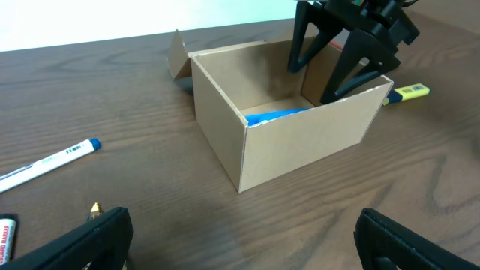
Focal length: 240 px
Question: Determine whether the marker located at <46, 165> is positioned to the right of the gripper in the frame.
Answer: No.

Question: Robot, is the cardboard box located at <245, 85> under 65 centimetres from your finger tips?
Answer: Yes.

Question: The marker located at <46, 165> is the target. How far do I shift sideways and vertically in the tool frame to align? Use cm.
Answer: Left by 21.5 centimetres, down by 7.4 centimetres.

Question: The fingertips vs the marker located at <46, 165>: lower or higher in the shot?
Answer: Lower.

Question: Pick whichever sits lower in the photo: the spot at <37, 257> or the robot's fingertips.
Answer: The spot at <37, 257>.

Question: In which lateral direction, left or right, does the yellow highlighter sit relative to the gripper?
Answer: Right.

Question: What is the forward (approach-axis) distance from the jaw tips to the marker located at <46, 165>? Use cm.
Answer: ~15.2 centimetres.

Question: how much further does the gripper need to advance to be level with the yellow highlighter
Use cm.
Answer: ~33.5 centimetres.

